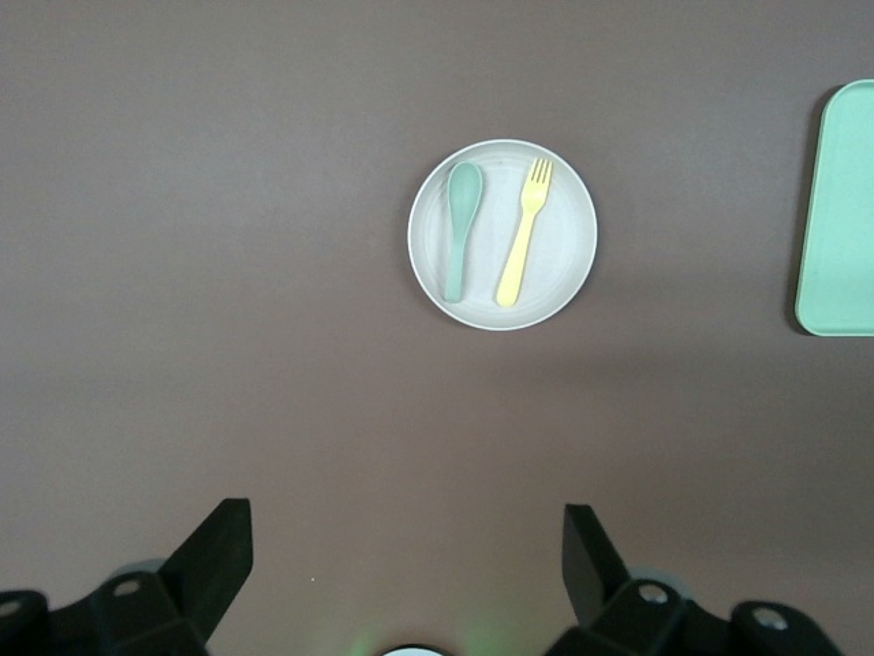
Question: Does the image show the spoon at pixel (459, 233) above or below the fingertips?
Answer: above

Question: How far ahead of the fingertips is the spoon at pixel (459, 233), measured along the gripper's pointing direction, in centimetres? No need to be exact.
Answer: 42

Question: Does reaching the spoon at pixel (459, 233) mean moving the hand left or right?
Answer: right

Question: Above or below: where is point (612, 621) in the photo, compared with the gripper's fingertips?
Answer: below

